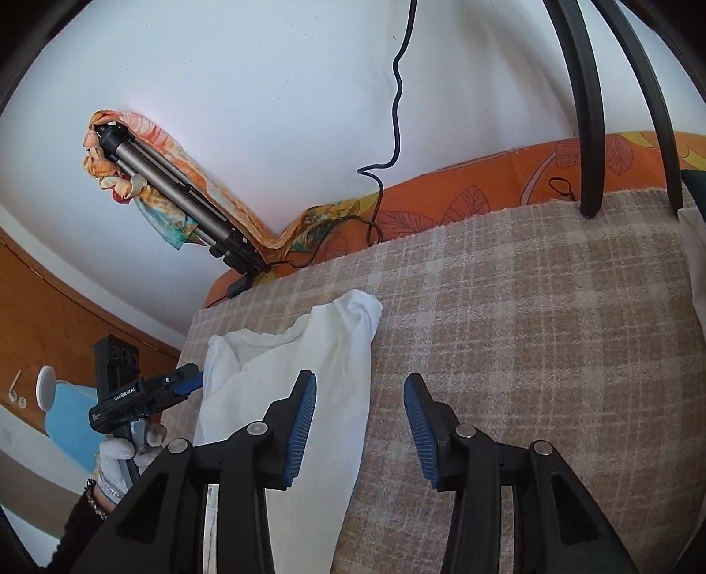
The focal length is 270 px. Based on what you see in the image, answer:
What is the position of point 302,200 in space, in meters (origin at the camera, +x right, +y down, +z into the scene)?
(-0.064, -0.125, 0.300)

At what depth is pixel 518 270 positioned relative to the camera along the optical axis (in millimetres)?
129

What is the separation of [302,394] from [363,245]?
0.161 meters

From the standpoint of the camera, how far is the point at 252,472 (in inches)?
2.26

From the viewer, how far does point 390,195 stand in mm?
246

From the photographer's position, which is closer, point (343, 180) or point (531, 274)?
point (531, 274)

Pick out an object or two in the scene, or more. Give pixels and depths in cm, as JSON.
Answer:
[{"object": "shirt", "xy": [327, 353], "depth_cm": 16.2}]

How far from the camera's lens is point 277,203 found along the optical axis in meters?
0.310

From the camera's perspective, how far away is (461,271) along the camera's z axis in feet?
0.504

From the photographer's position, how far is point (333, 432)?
0.142 m

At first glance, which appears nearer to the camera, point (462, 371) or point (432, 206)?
point (462, 371)

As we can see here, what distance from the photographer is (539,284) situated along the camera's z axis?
0.117 meters

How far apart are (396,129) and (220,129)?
0.194 meters

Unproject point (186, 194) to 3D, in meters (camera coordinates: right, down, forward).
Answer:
(-0.197, -0.130, 0.251)

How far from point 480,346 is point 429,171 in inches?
7.00

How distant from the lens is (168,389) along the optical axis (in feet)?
0.796

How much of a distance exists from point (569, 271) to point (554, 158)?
4.36 inches

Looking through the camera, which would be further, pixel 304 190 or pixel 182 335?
pixel 182 335
